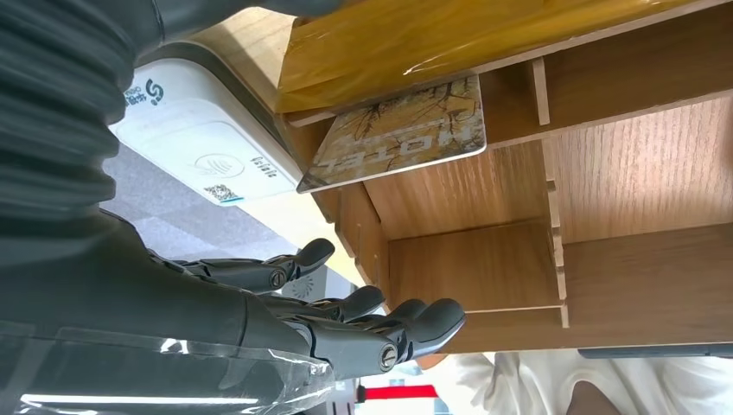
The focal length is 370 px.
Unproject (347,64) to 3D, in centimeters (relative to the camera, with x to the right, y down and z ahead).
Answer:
(-0.7, -6.2, 15.6)

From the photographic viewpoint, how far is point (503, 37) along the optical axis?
129 millimetres

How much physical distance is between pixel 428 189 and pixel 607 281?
0.392ft

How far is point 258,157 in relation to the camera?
25.0 cm

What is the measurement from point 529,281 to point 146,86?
9.41 inches

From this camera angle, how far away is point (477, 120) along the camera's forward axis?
105mm

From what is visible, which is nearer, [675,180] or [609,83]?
[609,83]

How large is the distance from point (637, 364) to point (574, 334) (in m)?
0.609

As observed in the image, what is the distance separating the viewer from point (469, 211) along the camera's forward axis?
0.235 meters

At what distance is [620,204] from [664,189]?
0.022 meters

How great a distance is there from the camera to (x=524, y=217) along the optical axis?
0.753ft

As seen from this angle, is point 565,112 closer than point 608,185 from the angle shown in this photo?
Yes

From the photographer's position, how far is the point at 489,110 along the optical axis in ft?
0.512

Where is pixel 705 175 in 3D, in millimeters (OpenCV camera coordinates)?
(178, -19, 193)

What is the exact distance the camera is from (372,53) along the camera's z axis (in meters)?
0.153

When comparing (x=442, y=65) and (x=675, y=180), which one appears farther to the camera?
(x=675, y=180)

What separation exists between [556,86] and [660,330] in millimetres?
151

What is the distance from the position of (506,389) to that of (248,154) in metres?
0.746

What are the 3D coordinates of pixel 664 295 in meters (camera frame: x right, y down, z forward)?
(0.167, 0.046, 0.206)

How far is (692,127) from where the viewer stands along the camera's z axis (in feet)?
0.583

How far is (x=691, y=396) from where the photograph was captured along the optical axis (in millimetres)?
560
